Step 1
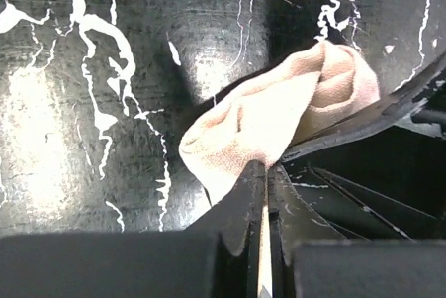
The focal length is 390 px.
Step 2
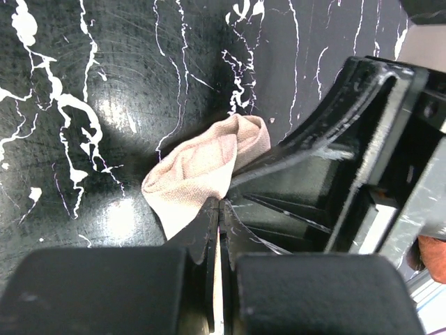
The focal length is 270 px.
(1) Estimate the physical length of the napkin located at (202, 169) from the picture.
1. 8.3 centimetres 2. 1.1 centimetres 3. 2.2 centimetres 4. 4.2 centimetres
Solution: 1
